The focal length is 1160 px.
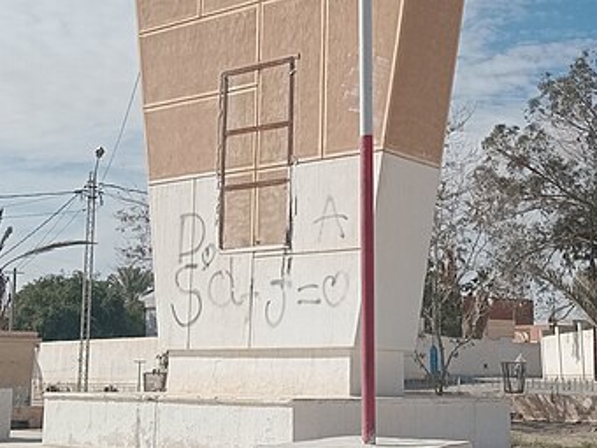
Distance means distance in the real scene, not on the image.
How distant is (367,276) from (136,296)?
5829 centimetres

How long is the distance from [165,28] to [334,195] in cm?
472

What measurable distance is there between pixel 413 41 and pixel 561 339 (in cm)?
3682

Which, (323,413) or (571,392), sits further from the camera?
(571,392)

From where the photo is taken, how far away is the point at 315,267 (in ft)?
52.2

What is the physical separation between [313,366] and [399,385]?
4.04 feet

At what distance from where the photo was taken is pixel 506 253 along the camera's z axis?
48943 millimetres

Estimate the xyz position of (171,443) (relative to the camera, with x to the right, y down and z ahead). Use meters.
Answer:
(-1.78, 3.08, 16.57)

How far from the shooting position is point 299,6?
16.5 meters

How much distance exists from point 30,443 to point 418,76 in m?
9.67

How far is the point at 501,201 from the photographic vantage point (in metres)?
49.3

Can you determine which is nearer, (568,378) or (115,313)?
(568,378)

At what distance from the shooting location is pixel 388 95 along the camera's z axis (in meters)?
15.2

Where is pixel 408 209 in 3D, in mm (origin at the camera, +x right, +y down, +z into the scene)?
(1487, -194, 15594)

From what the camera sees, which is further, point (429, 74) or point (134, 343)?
point (134, 343)

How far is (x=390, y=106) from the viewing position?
15203 millimetres

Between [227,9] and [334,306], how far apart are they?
509 cm

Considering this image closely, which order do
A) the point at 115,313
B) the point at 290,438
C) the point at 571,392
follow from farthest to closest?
1. the point at 115,313
2. the point at 571,392
3. the point at 290,438

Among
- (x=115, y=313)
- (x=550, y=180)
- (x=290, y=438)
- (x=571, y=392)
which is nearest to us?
(x=290, y=438)

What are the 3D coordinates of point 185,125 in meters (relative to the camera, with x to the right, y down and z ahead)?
(-1.77, -1.55, 18.20)

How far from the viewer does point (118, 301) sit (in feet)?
203

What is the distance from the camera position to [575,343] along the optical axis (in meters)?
48.9

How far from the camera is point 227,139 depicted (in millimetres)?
17399
